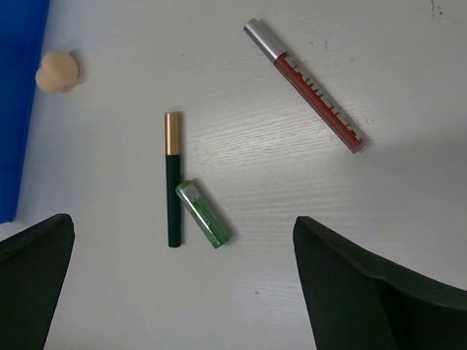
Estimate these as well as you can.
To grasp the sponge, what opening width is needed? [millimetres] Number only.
47
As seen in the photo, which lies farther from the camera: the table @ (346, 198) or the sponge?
sponge
